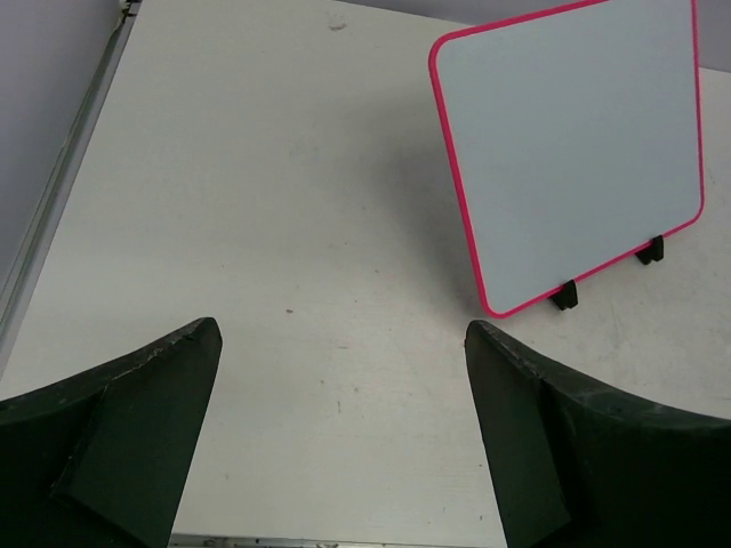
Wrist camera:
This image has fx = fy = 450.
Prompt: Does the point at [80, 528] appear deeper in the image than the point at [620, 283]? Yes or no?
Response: no

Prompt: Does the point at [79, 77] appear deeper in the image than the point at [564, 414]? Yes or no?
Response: yes

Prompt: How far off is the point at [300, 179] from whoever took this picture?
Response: approx. 527 mm

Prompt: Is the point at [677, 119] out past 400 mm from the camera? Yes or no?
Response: yes

